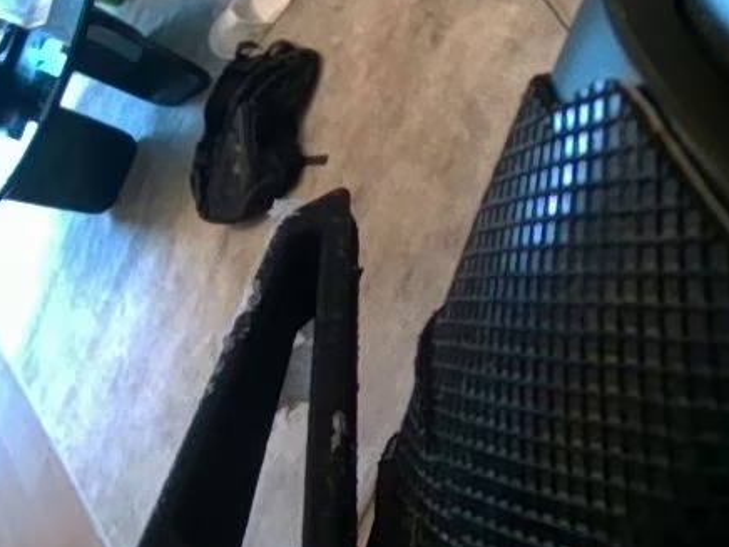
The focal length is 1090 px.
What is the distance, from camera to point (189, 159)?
262.2 centimetres

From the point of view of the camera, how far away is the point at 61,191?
277.1 cm

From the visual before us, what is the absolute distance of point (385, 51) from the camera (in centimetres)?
216.7

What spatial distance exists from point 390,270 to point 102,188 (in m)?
1.163

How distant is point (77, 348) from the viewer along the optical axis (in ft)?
9.219

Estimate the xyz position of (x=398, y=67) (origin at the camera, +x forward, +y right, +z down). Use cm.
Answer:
(211.3, 6.8, -40.4)

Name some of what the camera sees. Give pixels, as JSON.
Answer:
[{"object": "handle", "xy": [636, 412]}]

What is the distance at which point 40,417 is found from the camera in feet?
9.423

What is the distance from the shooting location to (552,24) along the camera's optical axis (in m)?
1.815

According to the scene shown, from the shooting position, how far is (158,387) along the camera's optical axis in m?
2.430

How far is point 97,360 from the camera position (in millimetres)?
2705

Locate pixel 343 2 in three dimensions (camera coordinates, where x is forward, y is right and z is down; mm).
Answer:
(2339, -44, -588)
